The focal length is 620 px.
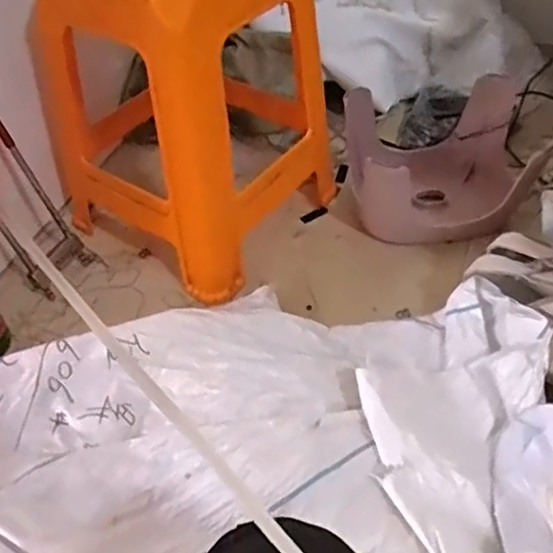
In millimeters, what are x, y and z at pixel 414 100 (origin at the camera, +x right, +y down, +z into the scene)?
(289, -371, 1310)

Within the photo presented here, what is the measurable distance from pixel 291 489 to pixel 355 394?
0.512 feet

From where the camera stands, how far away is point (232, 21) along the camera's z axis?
30.27 inches

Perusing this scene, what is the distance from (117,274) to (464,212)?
628 millimetres

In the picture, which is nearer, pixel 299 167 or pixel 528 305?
pixel 528 305

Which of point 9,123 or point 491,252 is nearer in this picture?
point 491,252

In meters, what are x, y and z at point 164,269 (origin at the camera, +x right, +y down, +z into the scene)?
(-0.187, -0.012, 1.026)

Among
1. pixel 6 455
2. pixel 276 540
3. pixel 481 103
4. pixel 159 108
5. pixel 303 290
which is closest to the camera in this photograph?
pixel 276 540

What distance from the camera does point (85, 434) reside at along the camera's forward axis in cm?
72.0

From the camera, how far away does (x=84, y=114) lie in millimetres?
1034

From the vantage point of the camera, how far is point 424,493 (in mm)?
708

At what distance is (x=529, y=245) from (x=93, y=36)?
2.388ft

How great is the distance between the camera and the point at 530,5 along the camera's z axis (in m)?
1.327

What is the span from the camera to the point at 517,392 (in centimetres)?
79.6

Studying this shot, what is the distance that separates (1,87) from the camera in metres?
1.044

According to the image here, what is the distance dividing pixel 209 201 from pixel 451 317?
0.385m

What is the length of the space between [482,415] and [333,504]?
0.805 ft

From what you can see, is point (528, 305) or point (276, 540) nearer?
point (276, 540)

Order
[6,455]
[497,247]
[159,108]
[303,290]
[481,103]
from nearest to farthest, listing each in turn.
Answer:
[6,455] → [159,108] → [497,247] → [303,290] → [481,103]

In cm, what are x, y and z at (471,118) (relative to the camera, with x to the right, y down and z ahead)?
(34.4, -28.0, 110.5)

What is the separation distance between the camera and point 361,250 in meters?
1.057

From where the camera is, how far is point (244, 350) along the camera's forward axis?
0.767m

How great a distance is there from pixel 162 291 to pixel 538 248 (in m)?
0.576
